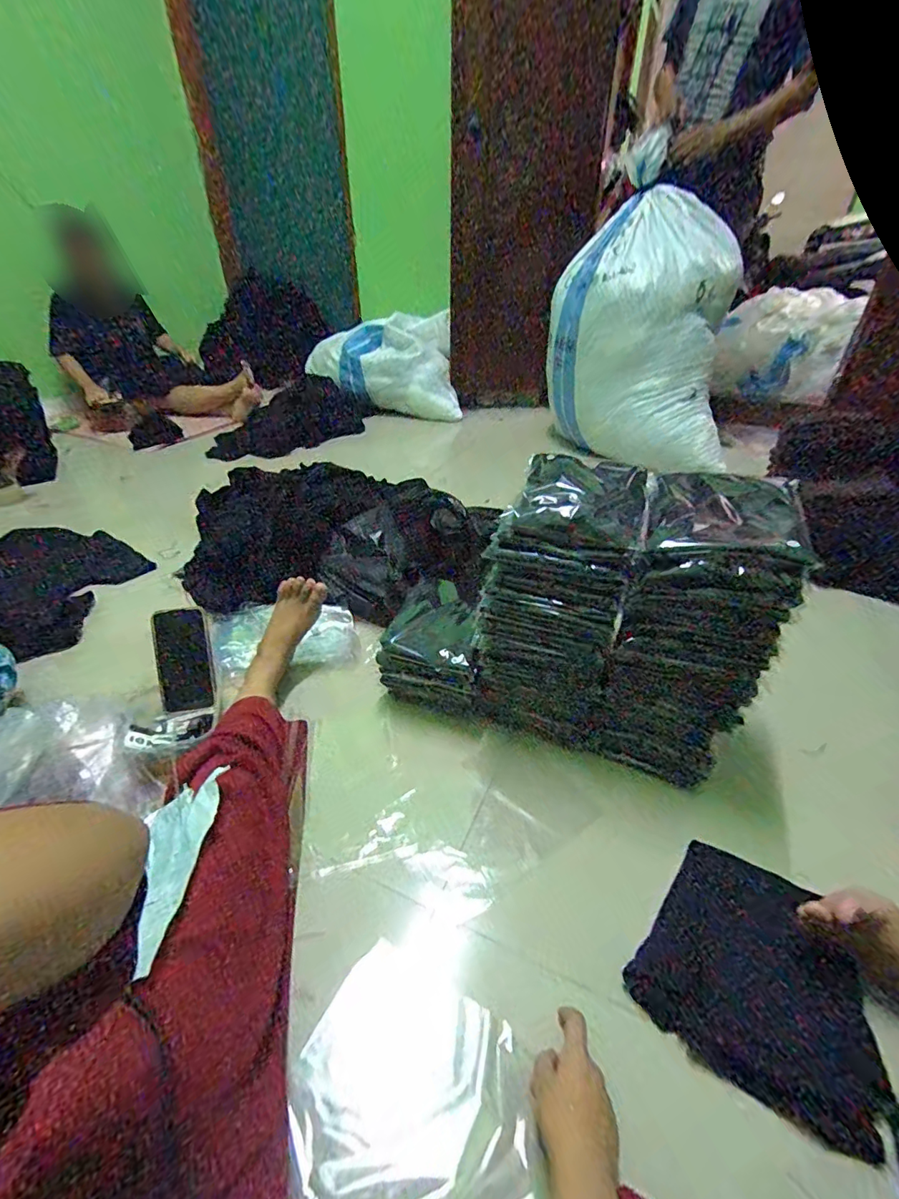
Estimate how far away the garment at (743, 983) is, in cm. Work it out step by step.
Endpoints: (634, 955), (898, 1127)
True size ≈ 33.1 cm
Apparent size = √((898 − 634)² + (1127 − 955)²) = 315 px
Focal length ≈ 490 px
Distance = focal length × true size ÷ apparent size = 490 × 33.1 ÷ 315 = 51.5 cm
